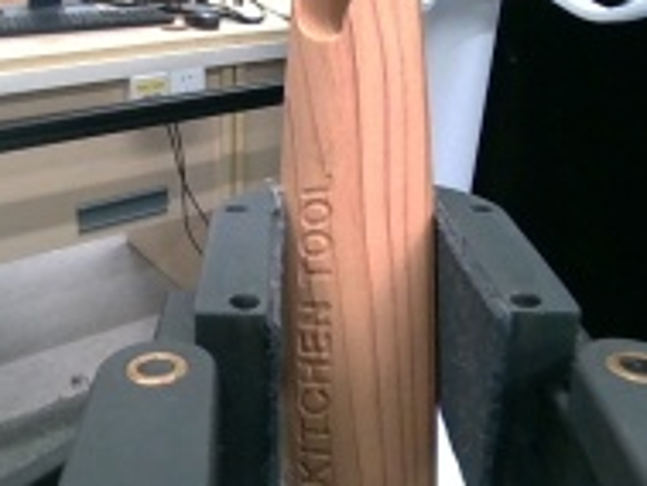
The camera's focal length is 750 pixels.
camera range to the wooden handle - 9.4 cm
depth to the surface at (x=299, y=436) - 9.6 cm
